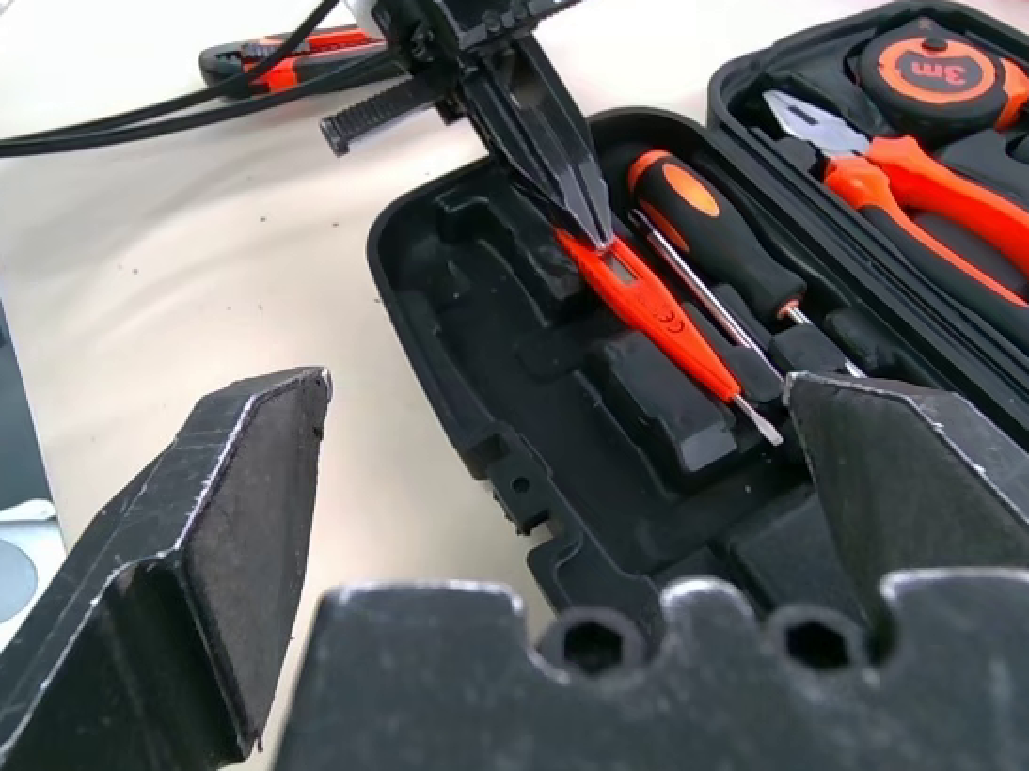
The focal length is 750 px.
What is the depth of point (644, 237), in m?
0.269
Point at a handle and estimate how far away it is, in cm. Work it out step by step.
Position in the image: (676, 196)
Edges: (690, 259), (738, 211)
Apparent size = √((738 - 690)² + (259 - 211)²) = 68 px
Real size ≈ 2.4 cm
Distance from the camera = focal length · real size / apparent size = 750 · 2.4 / 68 = 26.5 cm
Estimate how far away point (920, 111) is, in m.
0.286
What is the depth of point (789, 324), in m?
0.245
